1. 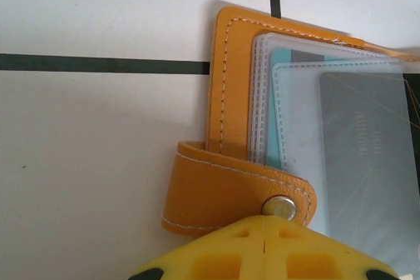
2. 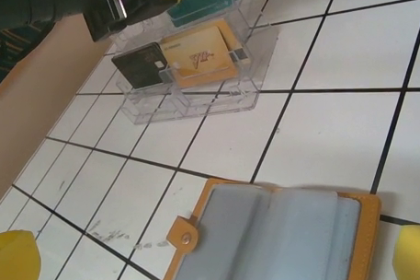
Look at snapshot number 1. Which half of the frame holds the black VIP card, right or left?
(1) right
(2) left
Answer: (1)
